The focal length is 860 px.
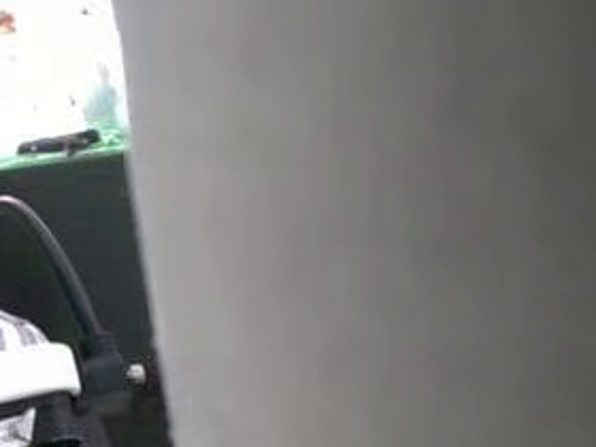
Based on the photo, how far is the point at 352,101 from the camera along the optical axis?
0.044 meters

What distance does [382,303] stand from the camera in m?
0.047

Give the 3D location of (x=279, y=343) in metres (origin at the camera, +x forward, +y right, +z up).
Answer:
(0.052, -0.001, -0.007)

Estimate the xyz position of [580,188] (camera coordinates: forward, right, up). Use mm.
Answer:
(42, 14, 2)

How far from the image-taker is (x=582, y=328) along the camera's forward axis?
4.4 cm

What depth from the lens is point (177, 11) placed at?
49 millimetres

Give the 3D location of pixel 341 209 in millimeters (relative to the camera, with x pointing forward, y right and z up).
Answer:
(47, 2, 1)

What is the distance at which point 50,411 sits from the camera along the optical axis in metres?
0.267

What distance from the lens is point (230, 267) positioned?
0.171ft

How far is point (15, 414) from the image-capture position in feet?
0.863

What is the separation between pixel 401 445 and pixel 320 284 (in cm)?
1.1

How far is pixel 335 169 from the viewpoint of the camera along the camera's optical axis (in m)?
0.046

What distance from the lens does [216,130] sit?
5.0 cm

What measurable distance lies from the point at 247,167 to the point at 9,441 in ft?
0.763

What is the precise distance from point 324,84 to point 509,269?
0.014 meters

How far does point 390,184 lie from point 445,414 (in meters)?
0.014

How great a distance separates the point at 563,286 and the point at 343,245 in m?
0.012
